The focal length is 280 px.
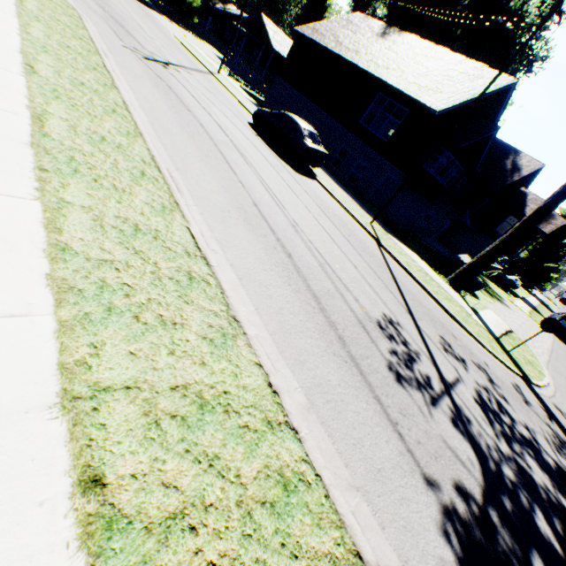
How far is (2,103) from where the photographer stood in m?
4.42

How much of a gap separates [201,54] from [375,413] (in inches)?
1322

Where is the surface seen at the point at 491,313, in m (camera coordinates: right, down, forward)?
(10.26, 1.50, 13.94)

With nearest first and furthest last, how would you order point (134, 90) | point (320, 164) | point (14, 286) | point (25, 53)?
point (14, 286), point (25, 53), point (134, 90), point (320, 164)

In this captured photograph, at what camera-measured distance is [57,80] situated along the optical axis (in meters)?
6.05

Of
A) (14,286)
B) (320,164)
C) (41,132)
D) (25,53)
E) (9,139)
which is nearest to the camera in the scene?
(14,286)

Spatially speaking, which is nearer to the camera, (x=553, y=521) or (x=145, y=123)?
(x=553, y=521)

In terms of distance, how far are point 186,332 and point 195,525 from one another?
1.74m

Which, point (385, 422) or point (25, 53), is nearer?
point (385, 422)

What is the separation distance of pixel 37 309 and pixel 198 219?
128 inches

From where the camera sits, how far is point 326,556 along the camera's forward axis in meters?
2.39

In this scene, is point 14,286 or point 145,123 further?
point 145,123

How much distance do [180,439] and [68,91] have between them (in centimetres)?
740

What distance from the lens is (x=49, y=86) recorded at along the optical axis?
18.6ft

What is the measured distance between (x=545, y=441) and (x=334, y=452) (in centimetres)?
681

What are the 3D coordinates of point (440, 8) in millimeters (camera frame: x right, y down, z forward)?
(19175, -33354, 34375)

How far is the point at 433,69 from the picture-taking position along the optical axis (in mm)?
18938

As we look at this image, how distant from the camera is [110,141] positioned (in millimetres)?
5422

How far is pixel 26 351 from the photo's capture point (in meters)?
2.28

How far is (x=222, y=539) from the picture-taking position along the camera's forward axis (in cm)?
210

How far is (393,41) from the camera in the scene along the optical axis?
2175cm

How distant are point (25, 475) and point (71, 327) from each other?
1.17m

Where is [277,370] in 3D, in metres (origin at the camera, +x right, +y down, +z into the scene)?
(-0.08, 1.16, 3.74)
